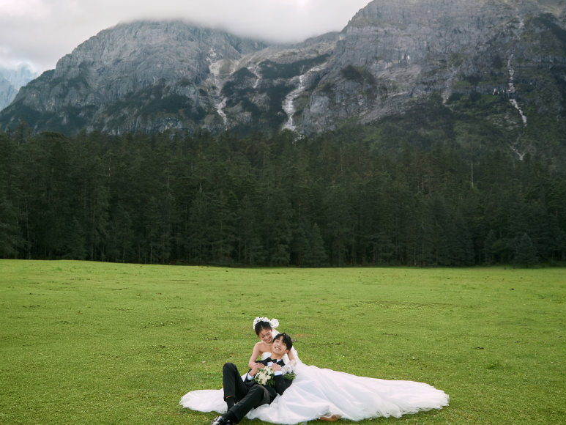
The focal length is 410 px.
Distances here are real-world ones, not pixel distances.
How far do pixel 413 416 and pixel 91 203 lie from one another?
259 ft

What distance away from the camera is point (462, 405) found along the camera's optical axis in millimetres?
9586

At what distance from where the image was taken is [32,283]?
2866 cm

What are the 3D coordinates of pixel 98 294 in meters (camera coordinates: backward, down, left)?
(-26.05, 5.33, 12.05)

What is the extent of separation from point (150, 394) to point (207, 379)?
1.81 metres

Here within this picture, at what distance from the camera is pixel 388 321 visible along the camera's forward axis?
812 inches

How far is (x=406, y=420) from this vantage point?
8.72m

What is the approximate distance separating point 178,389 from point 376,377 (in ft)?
17.8

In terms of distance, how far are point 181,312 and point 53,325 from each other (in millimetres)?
6412

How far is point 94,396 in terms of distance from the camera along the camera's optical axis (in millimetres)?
9171

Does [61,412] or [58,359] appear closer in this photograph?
[61,412]

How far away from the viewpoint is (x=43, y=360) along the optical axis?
38.6ft

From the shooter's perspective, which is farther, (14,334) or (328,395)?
(14,334)

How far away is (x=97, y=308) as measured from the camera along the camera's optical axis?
69.3ft

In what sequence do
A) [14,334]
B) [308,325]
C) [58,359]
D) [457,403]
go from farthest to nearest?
1. [308,325]
2. [14,334]
3. [58,359]
4. [457,403]

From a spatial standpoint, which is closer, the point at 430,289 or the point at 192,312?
the point at 192,312

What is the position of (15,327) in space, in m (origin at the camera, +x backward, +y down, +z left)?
(-15.81, 4.60, 10.75)

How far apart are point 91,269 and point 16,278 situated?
35.6ft

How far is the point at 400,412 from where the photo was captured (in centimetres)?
888

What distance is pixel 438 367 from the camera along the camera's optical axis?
12824mm

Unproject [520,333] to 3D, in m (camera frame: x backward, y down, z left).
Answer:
(-18.02, 5.16, -10.08)

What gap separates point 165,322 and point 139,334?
2583 millimetres

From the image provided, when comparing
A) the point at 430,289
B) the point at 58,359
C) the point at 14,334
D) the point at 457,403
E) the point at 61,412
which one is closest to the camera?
the point at 61,412
